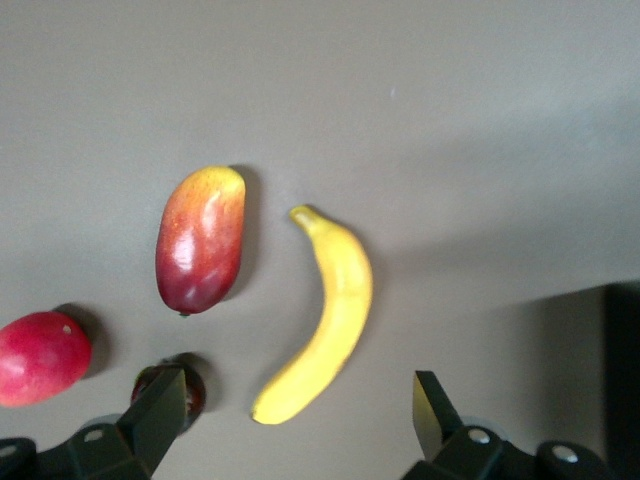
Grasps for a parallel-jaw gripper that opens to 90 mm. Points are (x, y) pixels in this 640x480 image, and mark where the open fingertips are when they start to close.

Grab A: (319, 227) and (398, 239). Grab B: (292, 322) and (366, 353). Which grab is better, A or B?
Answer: B

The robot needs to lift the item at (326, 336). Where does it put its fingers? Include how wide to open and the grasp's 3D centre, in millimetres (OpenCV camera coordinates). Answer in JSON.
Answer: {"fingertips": [[302, 318], [371, 333]], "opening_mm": 60, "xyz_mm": [11, 70, 330]}

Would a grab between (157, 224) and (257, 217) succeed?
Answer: Yes

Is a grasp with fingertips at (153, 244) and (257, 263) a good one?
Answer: Yes

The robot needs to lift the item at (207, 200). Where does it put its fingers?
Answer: [[156, 238], [256, 255]]

